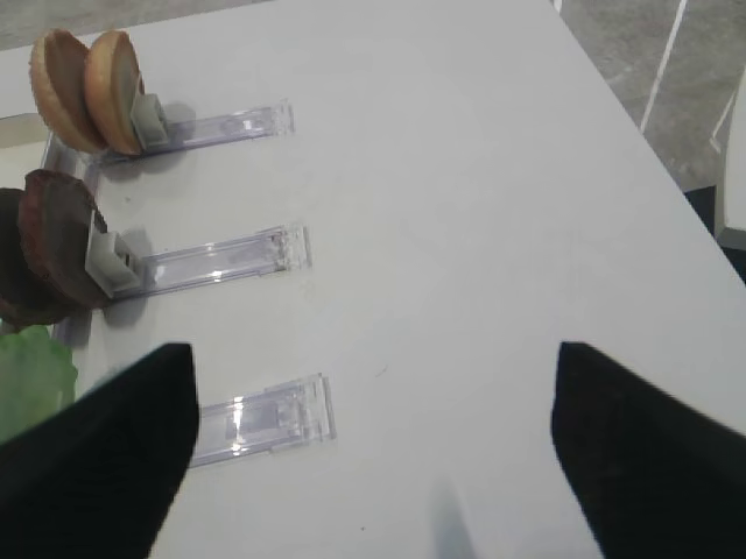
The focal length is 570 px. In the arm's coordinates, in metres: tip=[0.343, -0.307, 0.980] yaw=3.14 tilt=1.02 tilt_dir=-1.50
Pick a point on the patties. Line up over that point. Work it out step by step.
Patties: at (54, 243)
Going straight down, the gripper lands at: (421, 555)
Offset right in the image ≈ -0.201 m
Offset up in the image ≈ 0.155 m
Image right, in the arm's axes = (cos(yaw), sin(yaw)) = (cos(3.14), sin(3.14)) = (-1.000, 0.002)
Image up, in the arm's axes = (-sin(yaw), cos(yaw)) = (-0.002, -1.000)
Move = offset right × image right + offset up × image up = -0.201 × (-1.000, 0.002) + 0.155 × (-0.002, -1.000) = (0.201, -0.155) m
Goal = tip + move = (0.343, -0.307) + (0.201, -0.155) = (0.544, -0.462) m
Length of the move = √(0.201² + (-0.155)²) = 0.254 m
Lined up already (within 0.02 m)? 0.254 ≥ 0.02, so no
